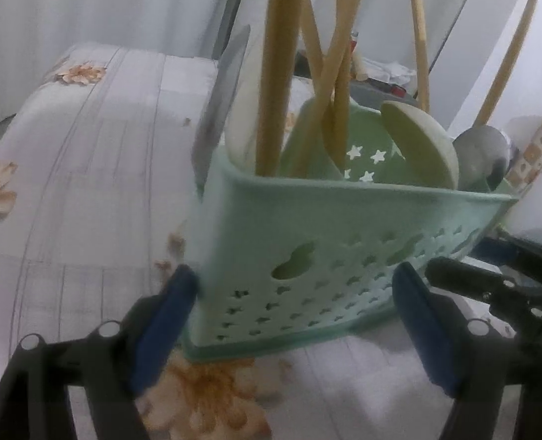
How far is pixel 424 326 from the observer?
3.27 inches

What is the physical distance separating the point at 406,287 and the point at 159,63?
19.87 inches

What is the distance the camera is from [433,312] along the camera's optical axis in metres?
0.083

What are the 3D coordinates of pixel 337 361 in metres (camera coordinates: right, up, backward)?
(0.042, -0.096, -0.187)

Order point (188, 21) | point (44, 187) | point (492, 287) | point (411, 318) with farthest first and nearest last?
point (188, 21) → point (44, 187) → point (492, 287) → point (411, 318)

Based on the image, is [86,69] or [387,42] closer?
[86,69]

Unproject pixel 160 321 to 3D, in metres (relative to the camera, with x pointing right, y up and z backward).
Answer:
(-0.036, -0.033, -0.090)

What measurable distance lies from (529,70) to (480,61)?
0.386m

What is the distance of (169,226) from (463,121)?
1431 mm

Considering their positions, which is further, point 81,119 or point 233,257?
point 81,119

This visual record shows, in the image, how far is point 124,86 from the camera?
355mm

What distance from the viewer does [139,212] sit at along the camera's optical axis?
0.223 metres

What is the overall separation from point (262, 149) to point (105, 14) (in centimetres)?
106.9

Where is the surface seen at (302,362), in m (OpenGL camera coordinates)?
(0.018, -0.092, -0.180)

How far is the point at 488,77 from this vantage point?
1.004m

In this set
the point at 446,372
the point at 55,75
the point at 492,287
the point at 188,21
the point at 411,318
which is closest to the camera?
the point at 446,372

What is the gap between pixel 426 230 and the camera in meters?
0.126

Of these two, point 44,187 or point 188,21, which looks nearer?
point 44,187

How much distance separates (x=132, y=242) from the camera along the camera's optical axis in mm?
203

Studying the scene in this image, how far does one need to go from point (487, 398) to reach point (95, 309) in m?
0.191

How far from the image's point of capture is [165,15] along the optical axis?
0.798m

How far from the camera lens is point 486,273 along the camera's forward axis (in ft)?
0.429

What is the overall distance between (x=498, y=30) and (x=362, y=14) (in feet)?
2.150
